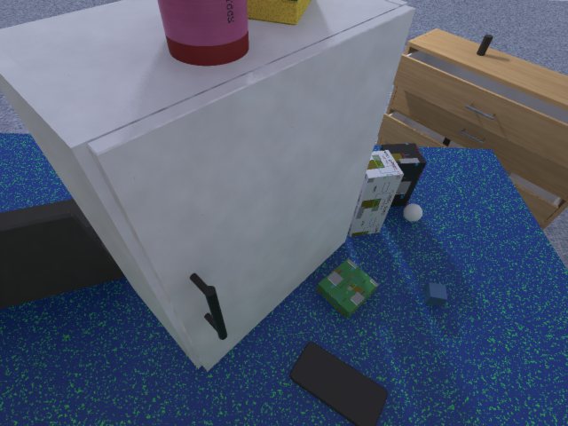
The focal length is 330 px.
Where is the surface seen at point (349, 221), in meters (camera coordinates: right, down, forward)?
(0.125, 0.016, 0.633)

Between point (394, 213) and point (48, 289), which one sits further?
point (394, 213)

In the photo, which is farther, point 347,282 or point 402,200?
point 402,200

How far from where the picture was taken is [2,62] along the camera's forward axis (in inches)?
9.82

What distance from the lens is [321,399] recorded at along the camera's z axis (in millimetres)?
497

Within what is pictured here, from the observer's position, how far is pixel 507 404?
0.51 m

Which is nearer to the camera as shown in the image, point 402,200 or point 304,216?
point 304,216

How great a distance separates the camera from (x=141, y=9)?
0.33 metres

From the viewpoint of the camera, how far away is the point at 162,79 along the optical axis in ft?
0.80

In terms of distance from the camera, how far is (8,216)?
0.70m

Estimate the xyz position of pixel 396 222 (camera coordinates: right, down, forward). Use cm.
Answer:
(25.2, 2.1, 73.8)

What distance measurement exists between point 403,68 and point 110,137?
1475mm

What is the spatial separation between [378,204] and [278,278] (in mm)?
256

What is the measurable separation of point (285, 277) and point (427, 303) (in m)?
0.28

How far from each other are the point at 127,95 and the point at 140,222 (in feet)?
0.29

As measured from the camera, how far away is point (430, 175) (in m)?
0.84

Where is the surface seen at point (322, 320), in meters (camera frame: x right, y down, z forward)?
(0.069, 0.192, 0.585)

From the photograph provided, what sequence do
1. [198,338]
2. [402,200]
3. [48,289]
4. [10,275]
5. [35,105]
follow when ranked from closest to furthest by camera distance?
[35,105]
[198,338]
[10,275]
[48,289]
[402,200]

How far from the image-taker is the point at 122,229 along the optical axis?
0.25m

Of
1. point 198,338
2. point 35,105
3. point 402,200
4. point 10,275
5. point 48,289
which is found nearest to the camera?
point 35,105

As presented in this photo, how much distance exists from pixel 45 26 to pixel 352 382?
1.908ft

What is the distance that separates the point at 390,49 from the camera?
14.59 inches

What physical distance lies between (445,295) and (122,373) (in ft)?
1.84
